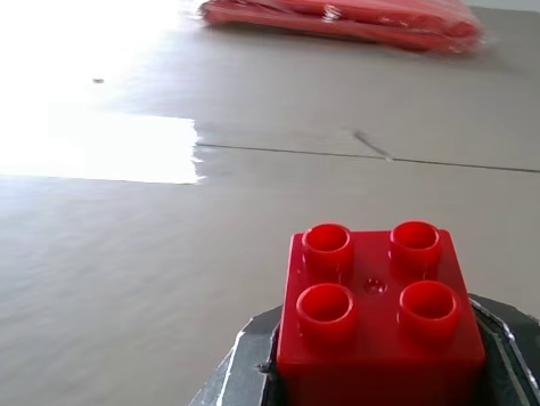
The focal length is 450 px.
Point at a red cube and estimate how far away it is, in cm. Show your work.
Pixel: (373, 347)
Edges: (278, 349), (481, 343)
Apparent span = sqrt((481 - 278)**2 + (349 - 343)**2) = 203 px
Actual span ~ 3.1 cm
Distance = focal length * actual span / apparent span = 450 * 3.1 / 203 = 6.9 cm
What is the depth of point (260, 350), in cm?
7.1
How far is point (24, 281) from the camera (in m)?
0.13
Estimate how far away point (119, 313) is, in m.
0.12
